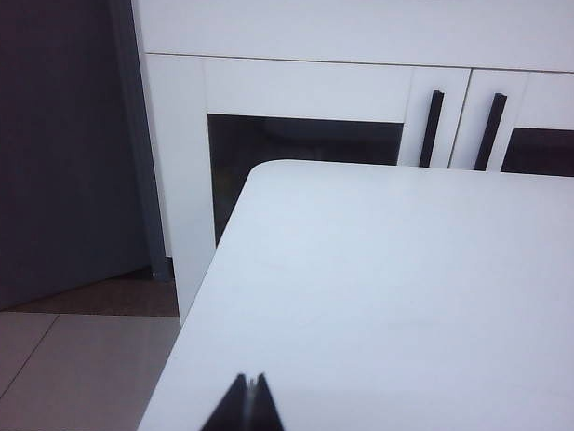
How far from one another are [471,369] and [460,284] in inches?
3.33

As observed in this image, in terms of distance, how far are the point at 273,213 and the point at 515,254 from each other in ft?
0.721

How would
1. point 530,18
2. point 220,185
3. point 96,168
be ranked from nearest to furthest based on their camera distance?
point 530,18, point 220,185, point 96,168

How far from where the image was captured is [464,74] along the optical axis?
515mm

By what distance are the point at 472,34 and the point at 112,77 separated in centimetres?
102.2

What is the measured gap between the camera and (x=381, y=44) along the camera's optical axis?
504mm

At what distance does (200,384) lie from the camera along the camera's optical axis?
9.39 inches

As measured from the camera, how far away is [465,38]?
496mm

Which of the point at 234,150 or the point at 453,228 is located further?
the point at 234,150

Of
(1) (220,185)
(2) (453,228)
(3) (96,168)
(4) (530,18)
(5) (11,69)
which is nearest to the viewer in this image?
(2) (453,228)

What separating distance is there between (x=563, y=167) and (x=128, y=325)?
1267mm

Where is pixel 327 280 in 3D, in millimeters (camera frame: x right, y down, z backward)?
(31, 50, -324)

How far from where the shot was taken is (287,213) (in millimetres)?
415

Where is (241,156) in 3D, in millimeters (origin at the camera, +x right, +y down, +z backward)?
(-63, -81, -586)

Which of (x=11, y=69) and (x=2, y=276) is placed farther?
(x=2, y=276)

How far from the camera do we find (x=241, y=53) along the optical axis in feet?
1.704

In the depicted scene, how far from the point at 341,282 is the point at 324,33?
320mm

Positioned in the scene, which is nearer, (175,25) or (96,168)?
(175,25)

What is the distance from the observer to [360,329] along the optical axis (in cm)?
28.1

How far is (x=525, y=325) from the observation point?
289mm

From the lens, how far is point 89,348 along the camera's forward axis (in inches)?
50.66

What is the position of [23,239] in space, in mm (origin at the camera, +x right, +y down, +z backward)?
(-808, 75, -1312)

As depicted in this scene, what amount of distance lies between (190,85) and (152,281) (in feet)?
3.847
